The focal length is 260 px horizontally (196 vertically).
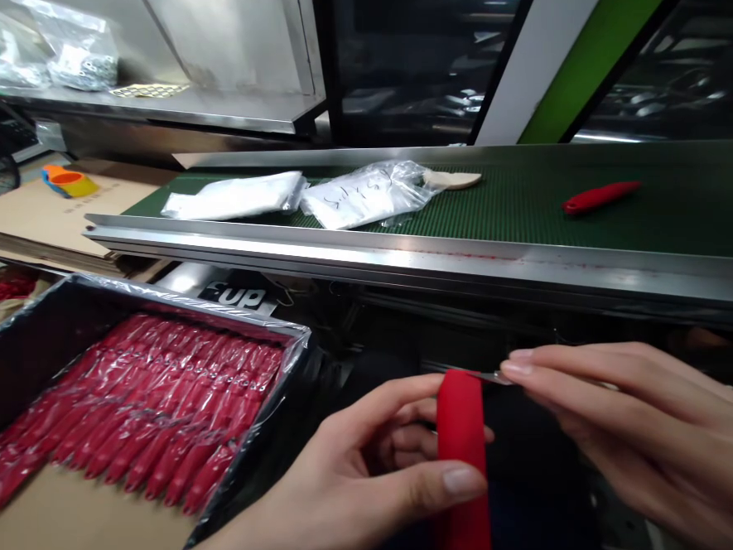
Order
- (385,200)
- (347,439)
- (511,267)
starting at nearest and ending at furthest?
(347,439)
(511,267)
(385,200)

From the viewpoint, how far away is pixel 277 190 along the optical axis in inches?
18.69

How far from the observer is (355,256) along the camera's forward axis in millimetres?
375

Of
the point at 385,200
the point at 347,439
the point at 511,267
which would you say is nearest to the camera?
the point at 347,439

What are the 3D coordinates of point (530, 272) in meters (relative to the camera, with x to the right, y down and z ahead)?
(0.201, -0.005, 0.323)

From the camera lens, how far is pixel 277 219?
48.9 cm

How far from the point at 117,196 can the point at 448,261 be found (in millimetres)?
996

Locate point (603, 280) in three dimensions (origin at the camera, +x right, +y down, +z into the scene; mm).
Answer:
(274, 8, 305)

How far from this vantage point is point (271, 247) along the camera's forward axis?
0.449 metres

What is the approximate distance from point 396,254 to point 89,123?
1.111 m

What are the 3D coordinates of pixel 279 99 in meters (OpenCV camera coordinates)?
(-0.180, -0.485, 0.550)

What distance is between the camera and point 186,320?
60.2cm

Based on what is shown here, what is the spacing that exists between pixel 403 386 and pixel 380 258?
0.788 ft

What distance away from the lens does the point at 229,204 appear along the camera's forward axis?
480 mm

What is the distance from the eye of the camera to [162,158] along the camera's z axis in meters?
0.867

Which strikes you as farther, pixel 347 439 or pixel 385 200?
pixel 385 200

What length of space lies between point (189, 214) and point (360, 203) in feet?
1.060

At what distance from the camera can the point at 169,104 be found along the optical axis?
607 mm

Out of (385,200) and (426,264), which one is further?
(385,200)

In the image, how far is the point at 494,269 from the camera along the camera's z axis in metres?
0.333

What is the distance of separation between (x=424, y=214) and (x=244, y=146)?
60.7 cm

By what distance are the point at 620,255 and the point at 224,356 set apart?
69.4 cm
